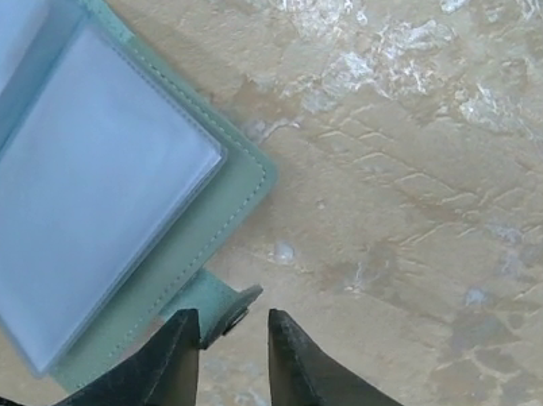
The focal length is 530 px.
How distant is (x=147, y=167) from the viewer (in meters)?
0.144

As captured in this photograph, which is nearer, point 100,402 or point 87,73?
point 100,402

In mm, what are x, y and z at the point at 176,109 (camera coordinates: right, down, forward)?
(-25, -24, 142)

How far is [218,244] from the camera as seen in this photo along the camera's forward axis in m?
0.150

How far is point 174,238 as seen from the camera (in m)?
0.145

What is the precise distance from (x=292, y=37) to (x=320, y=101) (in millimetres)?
22

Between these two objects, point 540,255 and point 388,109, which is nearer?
point 388,109

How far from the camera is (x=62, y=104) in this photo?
0.510ft

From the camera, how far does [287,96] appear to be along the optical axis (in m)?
0.177

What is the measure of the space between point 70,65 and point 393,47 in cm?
9.9

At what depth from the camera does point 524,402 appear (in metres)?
0.222

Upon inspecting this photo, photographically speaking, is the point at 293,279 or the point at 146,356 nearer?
the point at 146,356

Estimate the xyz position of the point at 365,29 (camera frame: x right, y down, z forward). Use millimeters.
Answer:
(29, -53, 173)

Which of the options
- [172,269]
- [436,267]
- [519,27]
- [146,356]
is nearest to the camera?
[146,356]

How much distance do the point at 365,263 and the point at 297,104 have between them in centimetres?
6.3

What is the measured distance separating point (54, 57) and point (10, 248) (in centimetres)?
6.0

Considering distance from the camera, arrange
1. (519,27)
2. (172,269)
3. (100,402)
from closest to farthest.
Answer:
1. (100,402)
2. (172,269)
3. (519,27)

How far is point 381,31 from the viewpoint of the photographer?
173mm

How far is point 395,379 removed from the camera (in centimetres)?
21.4

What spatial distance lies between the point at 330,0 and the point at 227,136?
0.193 ft

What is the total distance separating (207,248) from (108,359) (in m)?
0.050

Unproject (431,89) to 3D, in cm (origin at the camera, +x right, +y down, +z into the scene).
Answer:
(5.1, -3.6, 18.0)

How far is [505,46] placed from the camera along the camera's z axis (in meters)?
0.178
